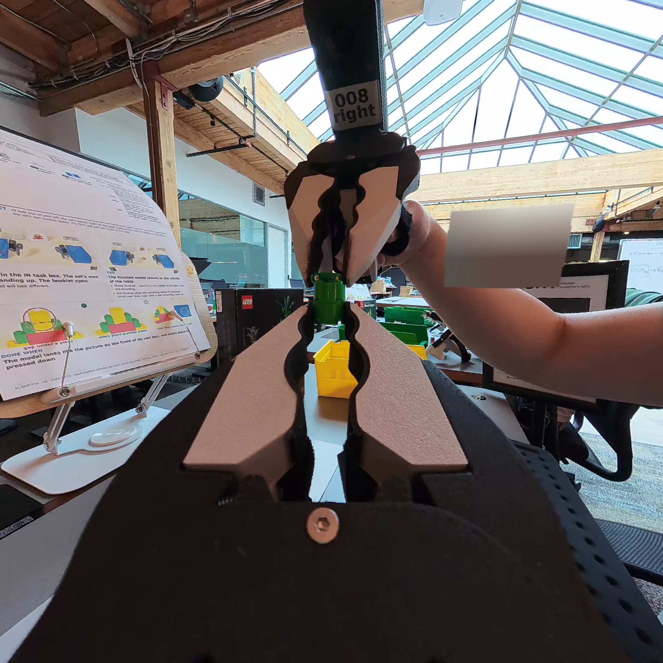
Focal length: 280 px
Who's farther from the camera here, the surface at (39,55) or the surface at (105,134)?
The surface at (105,134)
From where this photo was taken, how far away is the surface at (123,315), in m?
Around 0.43 m
Would you say the surface at (535,466) is behind the surface at (112,30), depth-wise, from the camera's view?
No
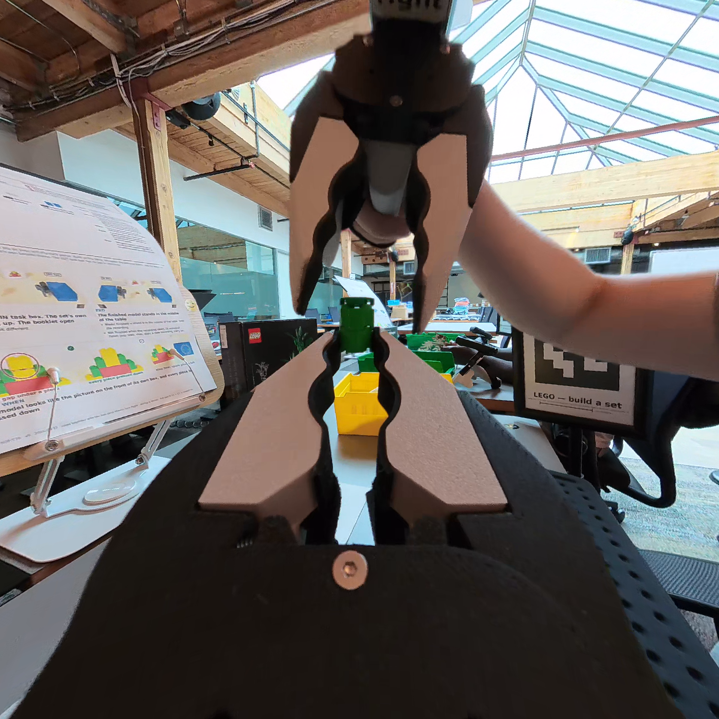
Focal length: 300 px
Who's farther from the camera here, the green ridged cylinder @ (356,325) or the surface at (502,468)?
The green ridged cylinder @ (356,325)
From where this photo was taken, how far away is the surface at (383,315), in m?
Around 1.69 m
Would you say the surface at (329,88) is behind the surface at (572,17), depth-wise, from the camera's view?
No
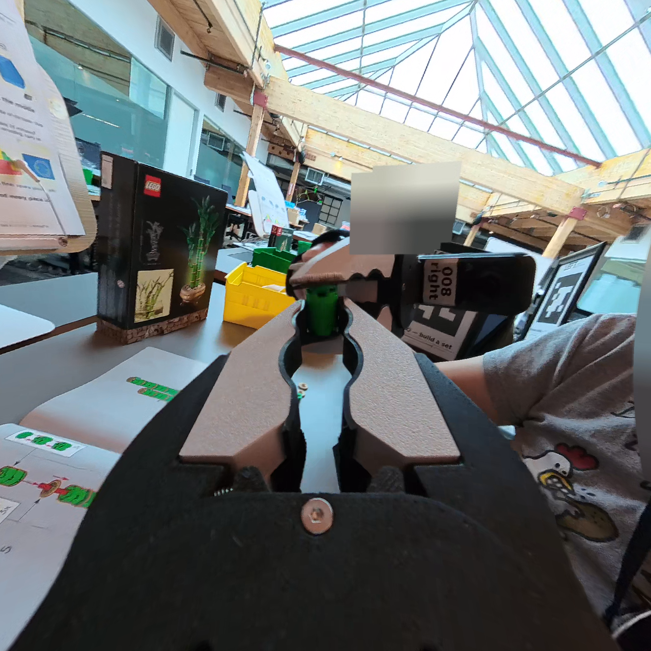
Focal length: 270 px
Who's farther from the camera here, the surface at (131,125) or the green bamboo segment @ (321,313)?
The surface at (131,125)
From where this photo was taken, how far away is the surface at (24,271), in m?
Around 1.97 m
Would you say the surface at (243,5) is behind the surface at (144,183), depth-wise, from the camera's view?
Yes
